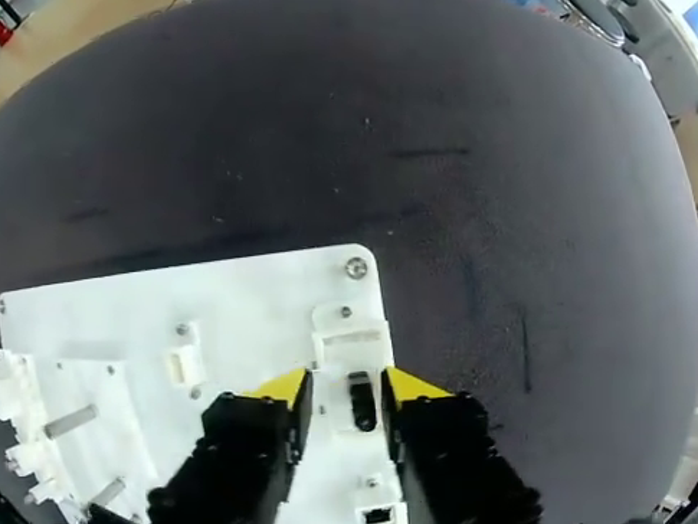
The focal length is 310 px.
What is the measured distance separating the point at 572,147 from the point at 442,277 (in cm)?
14.5

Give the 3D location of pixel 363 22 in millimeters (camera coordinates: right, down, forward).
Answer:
(8, -163, 160)

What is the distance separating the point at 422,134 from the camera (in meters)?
0.154

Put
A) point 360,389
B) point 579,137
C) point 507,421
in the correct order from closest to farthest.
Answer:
point 360,389 < point 507,421 < point 579,137

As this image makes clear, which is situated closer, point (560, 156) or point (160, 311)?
point (160, 311)

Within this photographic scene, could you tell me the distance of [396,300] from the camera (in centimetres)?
14.5

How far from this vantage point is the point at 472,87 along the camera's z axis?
161 mm

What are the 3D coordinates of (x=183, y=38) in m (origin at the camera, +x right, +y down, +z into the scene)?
(-0.121, -0.160, 0.150)

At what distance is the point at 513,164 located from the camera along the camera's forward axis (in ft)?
0.516

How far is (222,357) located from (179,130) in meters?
0.127

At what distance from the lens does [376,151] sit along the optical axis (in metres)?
0.151

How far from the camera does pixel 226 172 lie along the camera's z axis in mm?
144

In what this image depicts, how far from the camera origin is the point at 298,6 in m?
0.158

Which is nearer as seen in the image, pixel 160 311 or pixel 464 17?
pixel 160 311

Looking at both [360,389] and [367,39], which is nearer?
[360,389]

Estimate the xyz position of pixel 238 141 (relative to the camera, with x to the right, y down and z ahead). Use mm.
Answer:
(-59, -64, 146)

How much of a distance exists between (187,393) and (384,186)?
0.143 meters

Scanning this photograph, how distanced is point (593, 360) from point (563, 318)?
4.9 cm

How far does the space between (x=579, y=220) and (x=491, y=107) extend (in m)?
0.095

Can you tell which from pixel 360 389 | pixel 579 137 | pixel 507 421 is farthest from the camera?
pixel 579 137

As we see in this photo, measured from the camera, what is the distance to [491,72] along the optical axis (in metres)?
0.164

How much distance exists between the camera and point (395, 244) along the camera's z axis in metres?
0.147

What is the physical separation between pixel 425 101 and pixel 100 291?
214 millimetres
